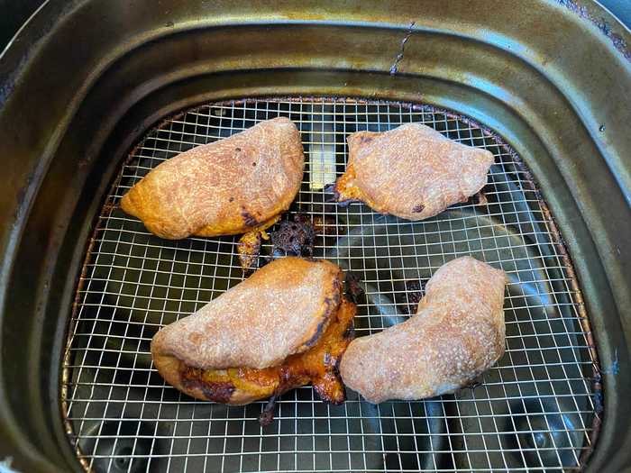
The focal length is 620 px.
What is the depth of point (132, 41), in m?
0.265
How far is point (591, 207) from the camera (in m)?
0.257
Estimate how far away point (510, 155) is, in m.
0.286
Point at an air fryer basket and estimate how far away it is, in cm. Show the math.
Location: (386, 269)
Opposite edges: (75, 319), (589, 328)
Span in the image = √((589 - 75)² + (328 - 319)²) = 514 px
Actual span ≈ 20.5 cm
Distance from the camera = focal length · actual span / span in the image = 620 · 20.5 / 514 = 24.7 cm
